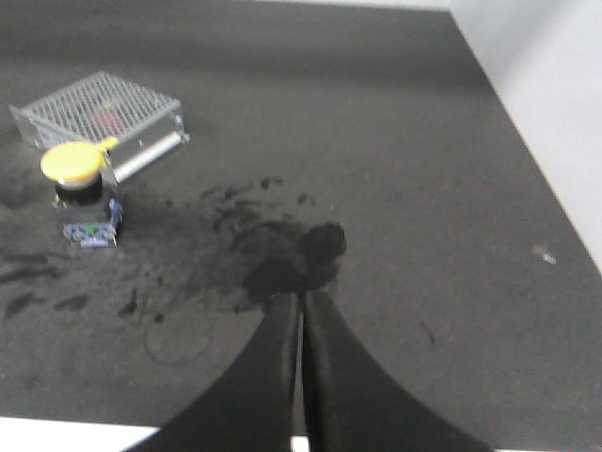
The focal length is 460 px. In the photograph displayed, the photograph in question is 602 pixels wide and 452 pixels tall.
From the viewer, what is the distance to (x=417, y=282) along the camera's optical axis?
353 mm

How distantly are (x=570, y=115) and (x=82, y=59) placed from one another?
56.2 cm

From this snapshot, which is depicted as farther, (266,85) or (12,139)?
(266,85)

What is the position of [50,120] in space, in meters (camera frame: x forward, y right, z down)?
(0.425, -0.227, -0.084)

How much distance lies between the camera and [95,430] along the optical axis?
0.241 meters

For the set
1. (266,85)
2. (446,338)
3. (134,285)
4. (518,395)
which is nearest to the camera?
(518,395)

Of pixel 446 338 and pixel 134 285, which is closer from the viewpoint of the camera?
pixel 446 338

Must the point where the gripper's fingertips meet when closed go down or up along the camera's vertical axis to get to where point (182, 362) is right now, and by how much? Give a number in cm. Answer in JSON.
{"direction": "down", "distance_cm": 6.5}

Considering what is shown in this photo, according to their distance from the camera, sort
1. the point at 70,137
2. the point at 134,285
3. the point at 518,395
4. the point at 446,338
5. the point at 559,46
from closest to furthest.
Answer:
the point at 518,395 < the point at 446,338 < the point at 134,285 < the point at 70,137 < the point at 559,46

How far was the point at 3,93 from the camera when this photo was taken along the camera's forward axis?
0.528m

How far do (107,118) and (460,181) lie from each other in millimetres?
336

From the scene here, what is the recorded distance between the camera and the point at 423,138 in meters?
0.499

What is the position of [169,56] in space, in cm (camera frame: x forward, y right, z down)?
(61.9, -17.3, -20.7)

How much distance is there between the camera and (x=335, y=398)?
7.2cm

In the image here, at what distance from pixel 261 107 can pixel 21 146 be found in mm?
247

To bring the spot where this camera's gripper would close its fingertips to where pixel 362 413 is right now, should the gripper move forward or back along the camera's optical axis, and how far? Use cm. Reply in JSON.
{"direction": "back", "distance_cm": 5.3}

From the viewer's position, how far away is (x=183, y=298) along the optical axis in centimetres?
33.2

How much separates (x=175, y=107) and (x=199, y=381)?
26.9 cm

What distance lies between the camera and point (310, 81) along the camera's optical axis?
58.5 cm

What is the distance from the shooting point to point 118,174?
1.355 ft

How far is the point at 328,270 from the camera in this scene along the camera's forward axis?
357 mm

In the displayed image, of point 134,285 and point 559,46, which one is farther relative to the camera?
point 559,46

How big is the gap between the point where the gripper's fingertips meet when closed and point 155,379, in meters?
0.202

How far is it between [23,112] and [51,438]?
1.019ft

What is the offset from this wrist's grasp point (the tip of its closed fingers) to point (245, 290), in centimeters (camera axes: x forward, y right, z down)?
(22.0, -4.0, 2.7)

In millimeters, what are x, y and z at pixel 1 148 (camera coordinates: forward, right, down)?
(452, -289, -62)

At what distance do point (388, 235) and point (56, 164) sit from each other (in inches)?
10.04
